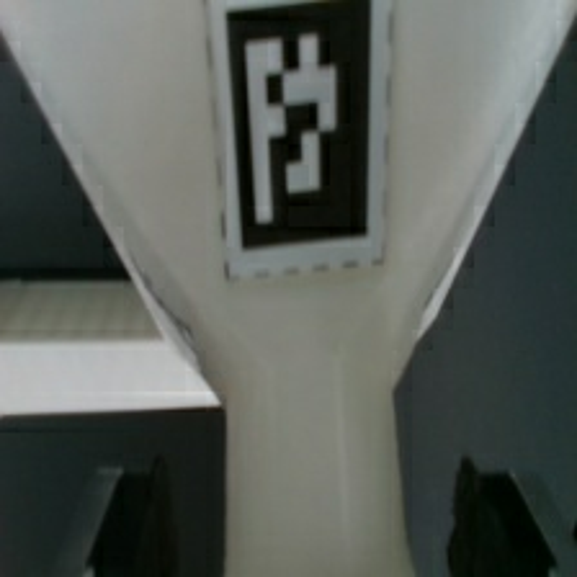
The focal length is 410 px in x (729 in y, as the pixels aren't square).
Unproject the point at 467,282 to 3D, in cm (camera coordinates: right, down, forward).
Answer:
(9.2, -0.1, 21.4)

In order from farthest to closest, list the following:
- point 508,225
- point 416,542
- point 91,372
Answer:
1. point 416,542
2. point 508,225
3. point 91,372

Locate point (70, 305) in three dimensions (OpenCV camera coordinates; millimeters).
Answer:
(-99, 5, 182)

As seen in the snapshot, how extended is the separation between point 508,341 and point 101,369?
20.8 centimetres

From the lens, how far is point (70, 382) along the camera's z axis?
0.170 metres

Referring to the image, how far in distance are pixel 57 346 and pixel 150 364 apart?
36 mm

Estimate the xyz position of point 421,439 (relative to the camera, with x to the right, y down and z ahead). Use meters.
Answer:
(0.076, 0.052, 0.242)

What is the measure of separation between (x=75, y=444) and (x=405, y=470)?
0.187 m

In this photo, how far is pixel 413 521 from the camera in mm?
262

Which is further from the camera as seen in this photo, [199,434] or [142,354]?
[199,434]

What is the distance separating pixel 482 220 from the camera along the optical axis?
0.205 meters

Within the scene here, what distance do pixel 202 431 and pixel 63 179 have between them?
0.323 ft

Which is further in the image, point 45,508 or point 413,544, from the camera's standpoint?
point 413,544

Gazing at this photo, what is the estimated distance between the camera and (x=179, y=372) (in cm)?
17.4

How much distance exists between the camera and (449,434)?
243 millimetres

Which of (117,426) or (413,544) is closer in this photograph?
(117,426)

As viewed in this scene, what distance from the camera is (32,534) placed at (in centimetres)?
23.0

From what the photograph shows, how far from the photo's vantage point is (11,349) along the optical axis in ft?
0.540

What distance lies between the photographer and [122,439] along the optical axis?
21.8cm

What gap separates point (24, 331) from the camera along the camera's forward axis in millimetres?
171

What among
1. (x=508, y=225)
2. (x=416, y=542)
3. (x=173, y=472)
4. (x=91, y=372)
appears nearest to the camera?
(x=91, y=372)

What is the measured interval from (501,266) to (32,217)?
22.7 centimetres

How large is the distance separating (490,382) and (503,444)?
1.28 inches
